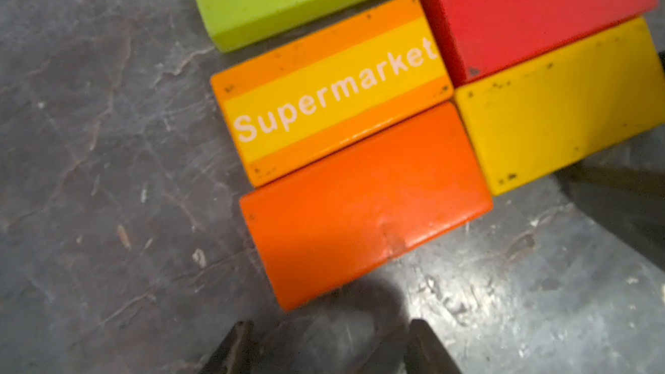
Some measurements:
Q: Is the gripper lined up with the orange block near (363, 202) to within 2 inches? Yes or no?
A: Yes.
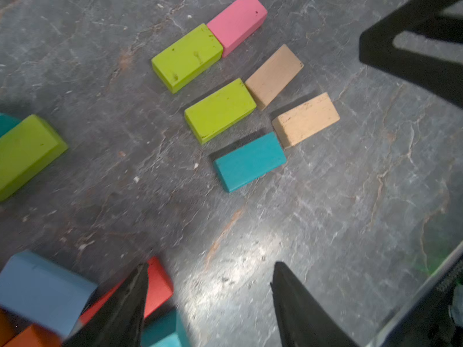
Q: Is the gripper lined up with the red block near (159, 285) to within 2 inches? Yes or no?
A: No.
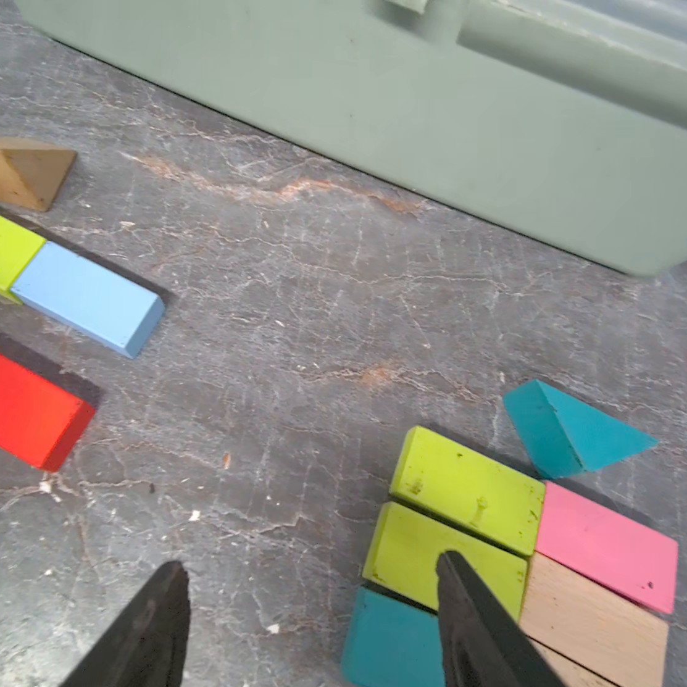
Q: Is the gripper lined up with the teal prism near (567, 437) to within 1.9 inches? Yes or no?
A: No.
